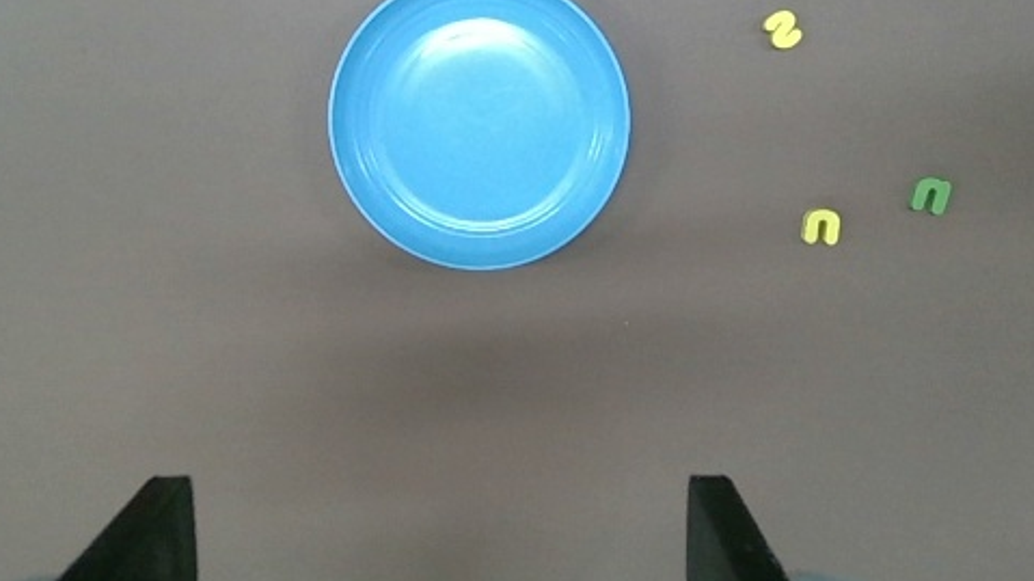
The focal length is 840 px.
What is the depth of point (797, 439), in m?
0.605
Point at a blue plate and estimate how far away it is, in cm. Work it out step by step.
Pixel: (478, 115)
Edges: (329, 119), (629, 119)
Size in the image = 629 − 329 = 300 px
Actual size ≈ 19.7 cm
Depth = focal length × actual size ÷ size in the image = 840 × 19.7 ÷ 300 = 55.2 cm
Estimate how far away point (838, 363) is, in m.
0.596
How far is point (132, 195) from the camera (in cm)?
58.5
